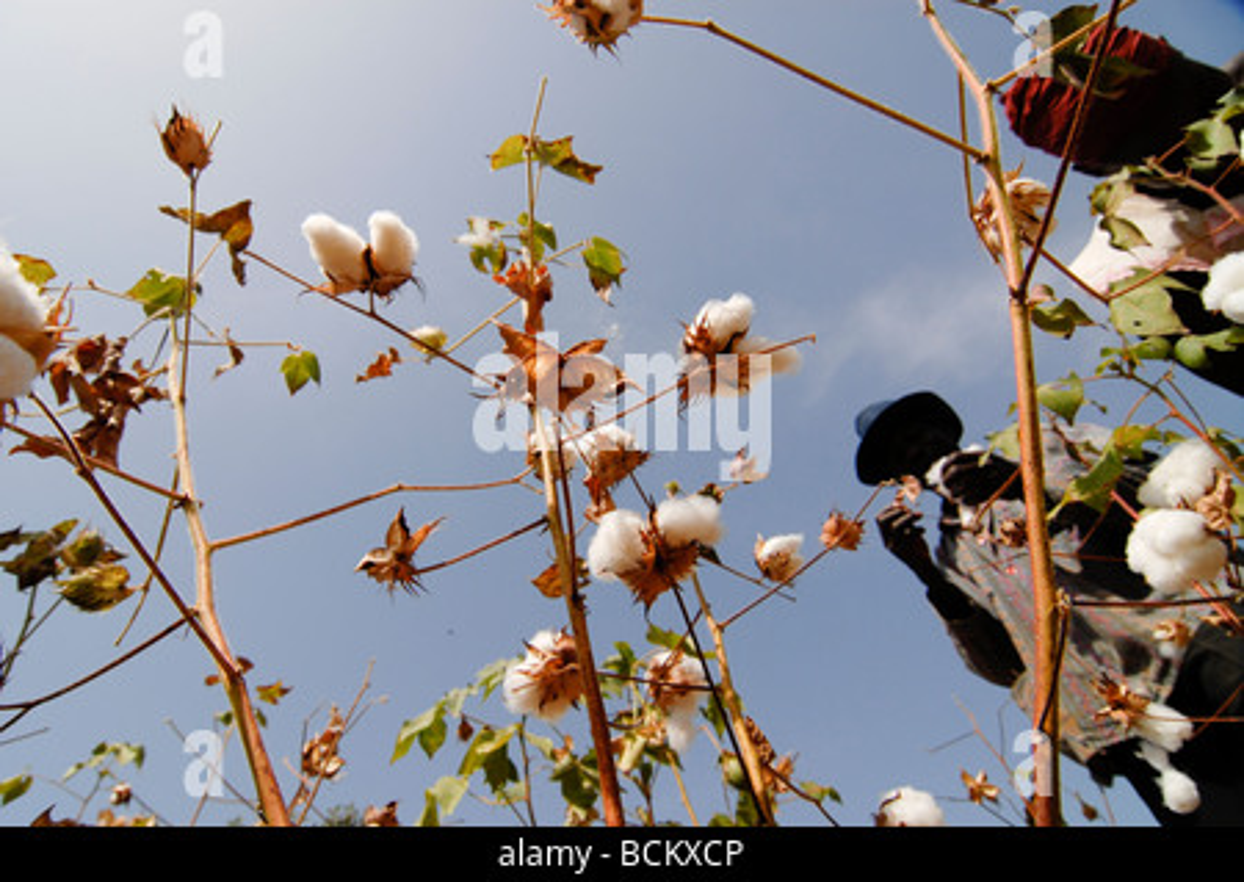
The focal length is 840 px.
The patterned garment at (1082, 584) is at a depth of 1.63 meters.
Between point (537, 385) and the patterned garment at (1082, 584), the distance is 1.42 meters.
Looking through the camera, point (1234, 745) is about 1.40 meters away.
